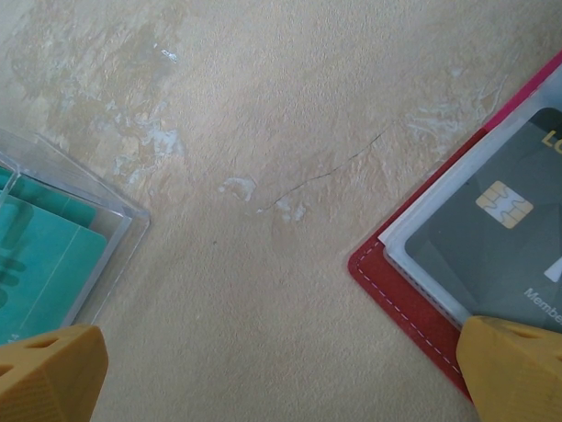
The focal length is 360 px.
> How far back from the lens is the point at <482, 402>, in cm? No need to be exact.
9 cm.
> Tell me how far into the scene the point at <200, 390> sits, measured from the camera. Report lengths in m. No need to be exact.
0.12 m.
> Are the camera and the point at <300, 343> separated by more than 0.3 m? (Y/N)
N.
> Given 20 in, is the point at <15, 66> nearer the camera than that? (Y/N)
Y.
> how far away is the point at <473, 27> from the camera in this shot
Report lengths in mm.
116 mm.
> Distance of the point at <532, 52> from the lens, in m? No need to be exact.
0.11 m.
